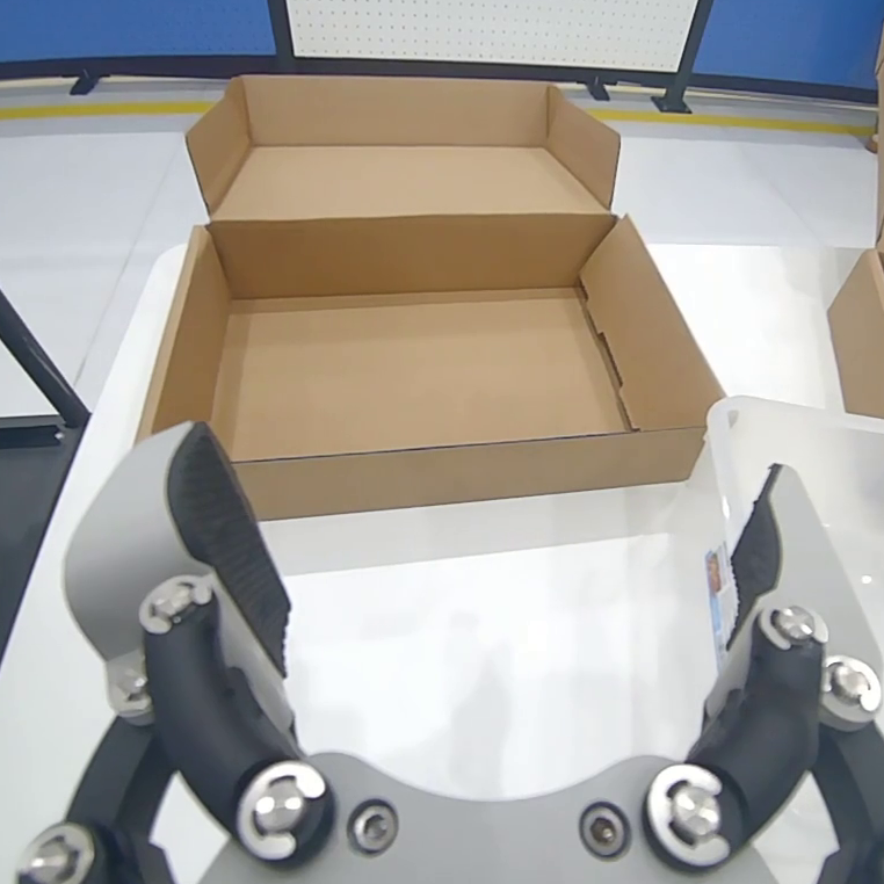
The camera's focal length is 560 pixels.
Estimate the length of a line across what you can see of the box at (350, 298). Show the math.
Real size ≈ 33.9 cm
Opposite edges: (175, 298), (671, 298)
Apparent size = 671 - 175 = 496 px
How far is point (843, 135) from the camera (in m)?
2.014
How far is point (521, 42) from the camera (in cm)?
183.4
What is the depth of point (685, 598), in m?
0.329
